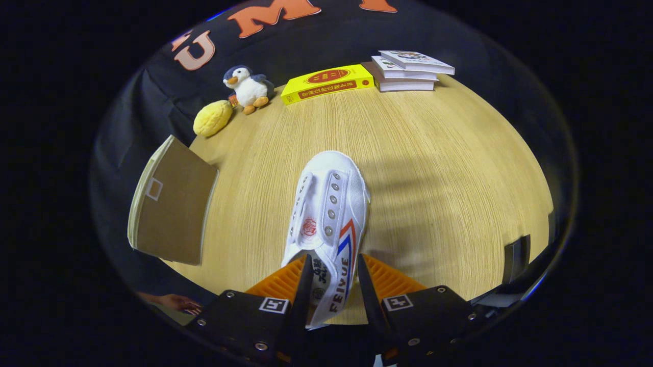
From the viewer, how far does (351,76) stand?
34.8 cm

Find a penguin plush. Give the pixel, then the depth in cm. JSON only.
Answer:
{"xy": [247, 86], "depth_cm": 38.7}

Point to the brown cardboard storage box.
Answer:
(171, 204)

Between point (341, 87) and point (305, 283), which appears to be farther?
point (341, 87)

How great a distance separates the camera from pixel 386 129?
0.27m

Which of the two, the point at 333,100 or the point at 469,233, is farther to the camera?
the point at 333,100

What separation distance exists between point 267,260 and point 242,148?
12.29 inches

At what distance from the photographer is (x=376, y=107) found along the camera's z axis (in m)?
0.31

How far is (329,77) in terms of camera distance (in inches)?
14.76

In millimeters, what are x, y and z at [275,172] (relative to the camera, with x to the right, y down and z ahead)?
(-102, -37, 290)

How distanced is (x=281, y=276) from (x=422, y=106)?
405 millimetres

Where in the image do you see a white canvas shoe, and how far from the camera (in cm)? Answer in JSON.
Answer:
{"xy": [329, 204], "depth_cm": 16.5}

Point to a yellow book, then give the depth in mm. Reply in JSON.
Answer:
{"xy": [326, 82], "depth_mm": 355}

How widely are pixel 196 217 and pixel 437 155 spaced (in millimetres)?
468

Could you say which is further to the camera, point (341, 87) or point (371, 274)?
point (341, 87)

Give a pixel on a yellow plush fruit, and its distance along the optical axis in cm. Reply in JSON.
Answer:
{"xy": [212, 118], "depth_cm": 41.9}

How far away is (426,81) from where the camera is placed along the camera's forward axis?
0.916 ft

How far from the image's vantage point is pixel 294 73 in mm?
538

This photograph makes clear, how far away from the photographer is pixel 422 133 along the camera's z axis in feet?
0.82

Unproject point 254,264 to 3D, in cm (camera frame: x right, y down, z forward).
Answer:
(-11.8, 13.1, 21.4)

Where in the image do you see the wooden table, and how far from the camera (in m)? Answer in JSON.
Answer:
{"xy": [433, 153], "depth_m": 0.228}

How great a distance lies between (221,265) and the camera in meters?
0.23

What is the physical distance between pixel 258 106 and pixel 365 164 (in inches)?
17.20
